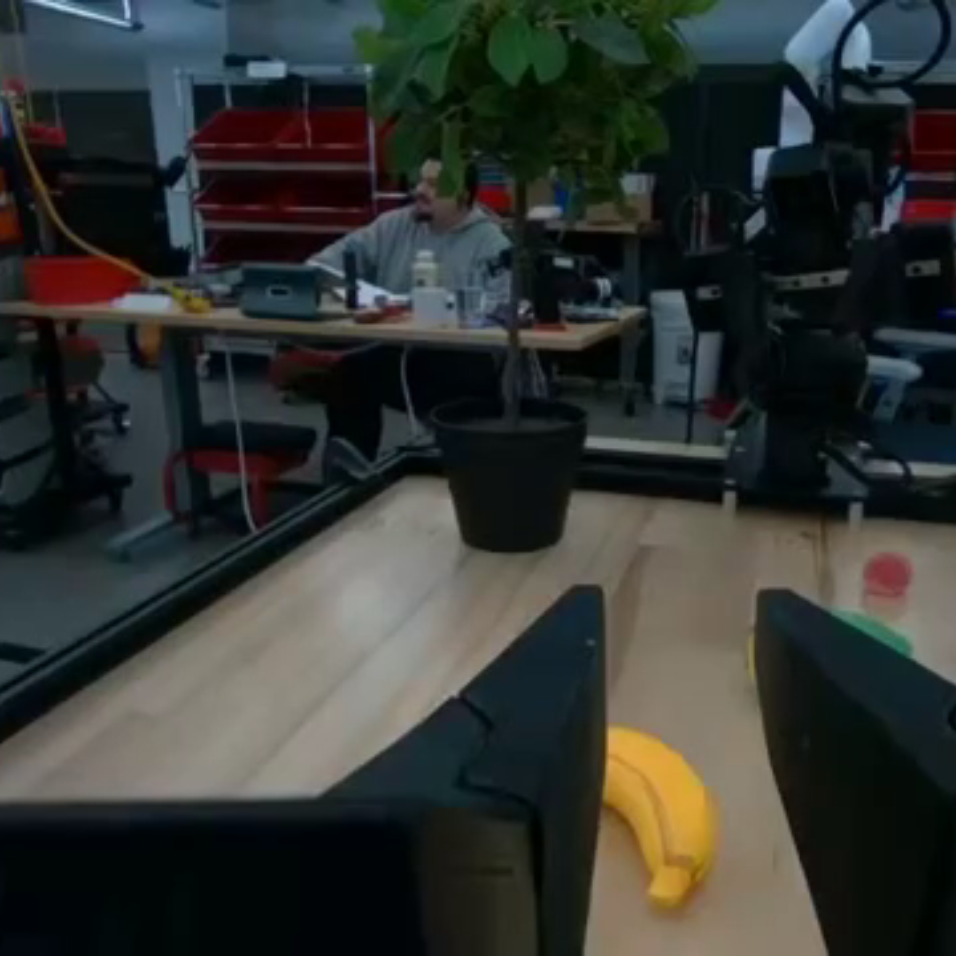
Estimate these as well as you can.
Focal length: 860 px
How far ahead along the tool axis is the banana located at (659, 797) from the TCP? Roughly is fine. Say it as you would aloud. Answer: eighteen centimetres
